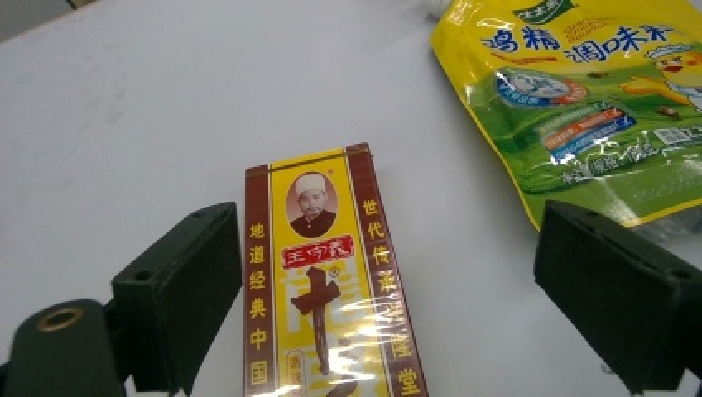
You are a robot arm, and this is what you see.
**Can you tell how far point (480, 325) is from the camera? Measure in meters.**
Point (480, 325) sits 0.138 meters from the camera.

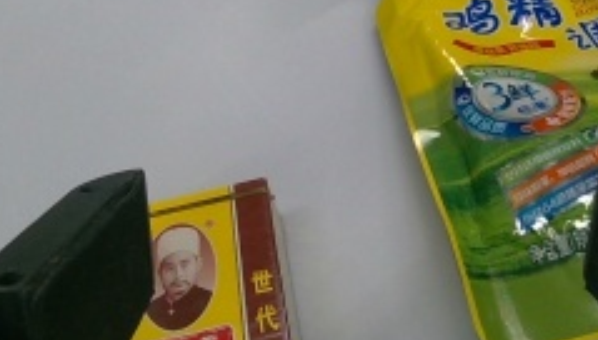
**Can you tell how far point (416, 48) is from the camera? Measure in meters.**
Point (416, 48) sits 0.200 meters from the camera.

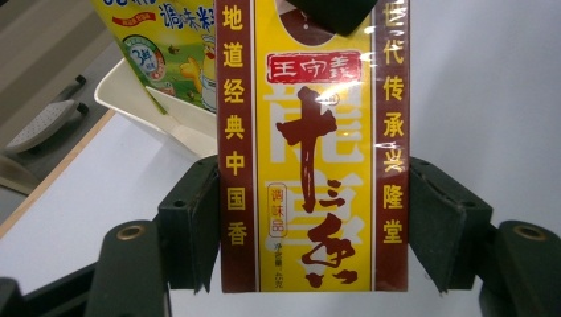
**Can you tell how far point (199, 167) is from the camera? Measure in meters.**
Point (199, 167) sits 0.085 meters from the camera.

